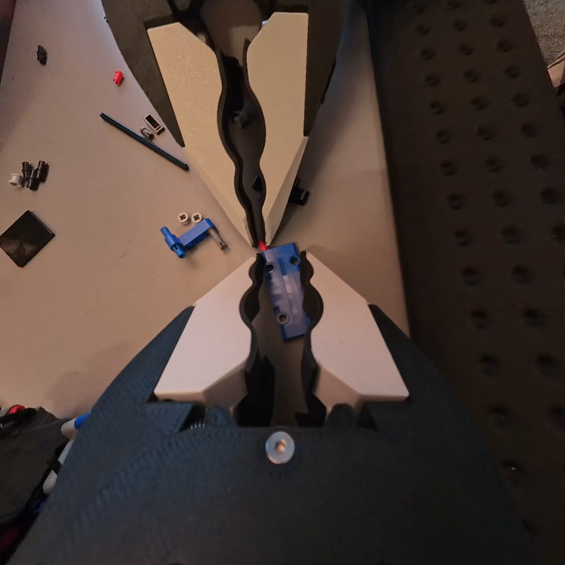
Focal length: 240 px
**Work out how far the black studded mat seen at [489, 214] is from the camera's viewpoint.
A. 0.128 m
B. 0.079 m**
A.

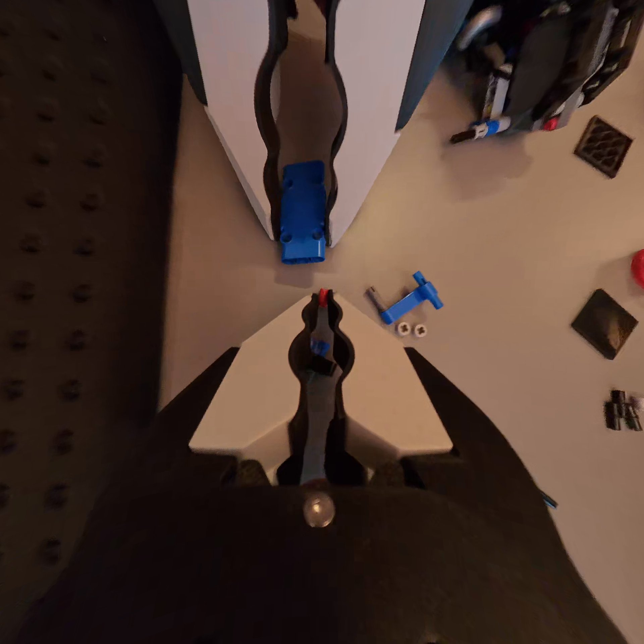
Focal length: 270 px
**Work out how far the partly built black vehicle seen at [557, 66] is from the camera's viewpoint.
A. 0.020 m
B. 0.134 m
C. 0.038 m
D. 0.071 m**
B.

